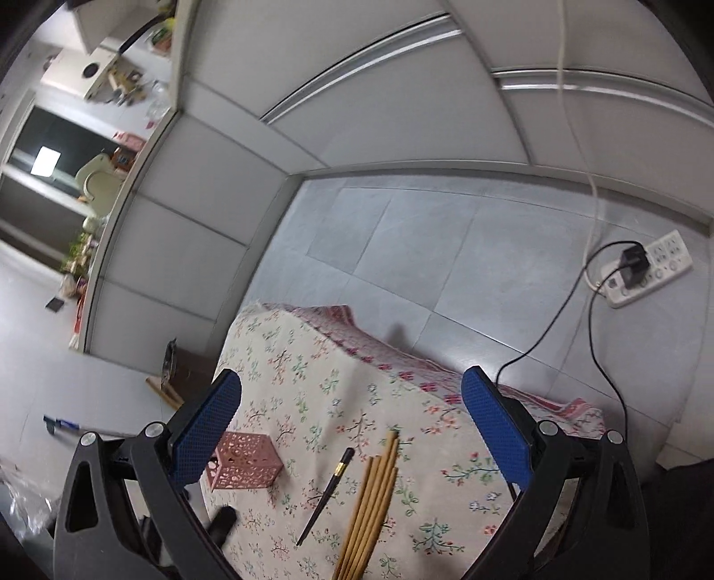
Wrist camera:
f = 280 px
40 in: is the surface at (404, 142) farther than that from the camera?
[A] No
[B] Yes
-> A
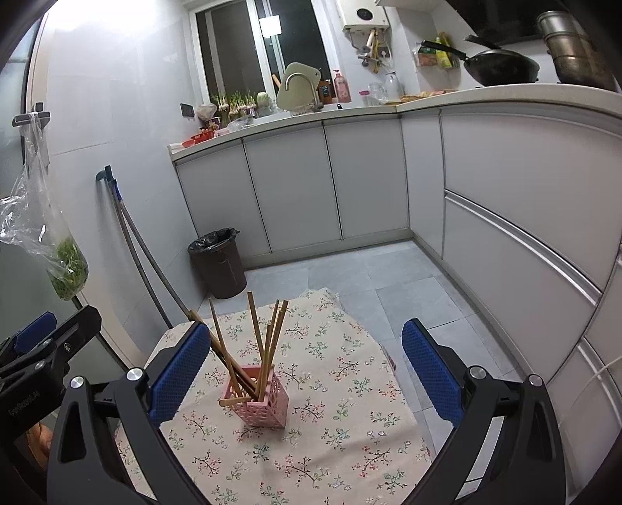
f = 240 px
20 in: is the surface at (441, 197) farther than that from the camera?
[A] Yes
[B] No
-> A
